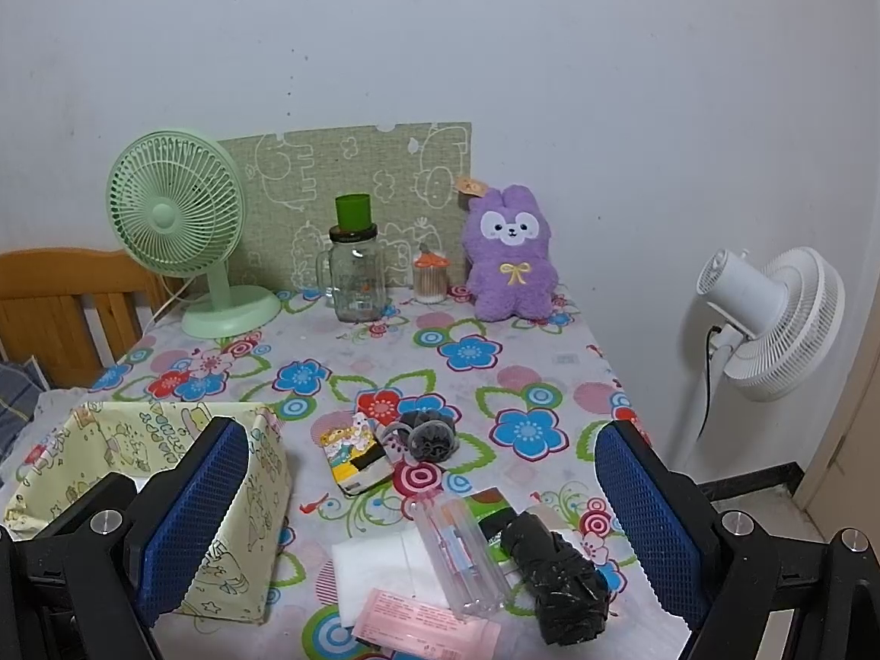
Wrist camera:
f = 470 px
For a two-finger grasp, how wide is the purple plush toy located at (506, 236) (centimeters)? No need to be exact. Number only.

12

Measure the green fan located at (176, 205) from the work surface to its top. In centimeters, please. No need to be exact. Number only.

30

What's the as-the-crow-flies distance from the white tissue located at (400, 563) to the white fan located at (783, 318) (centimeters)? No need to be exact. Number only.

71

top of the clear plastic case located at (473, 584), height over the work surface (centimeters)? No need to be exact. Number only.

4

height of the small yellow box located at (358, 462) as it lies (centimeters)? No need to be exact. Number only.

3

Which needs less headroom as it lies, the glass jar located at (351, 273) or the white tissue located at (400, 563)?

white tissue

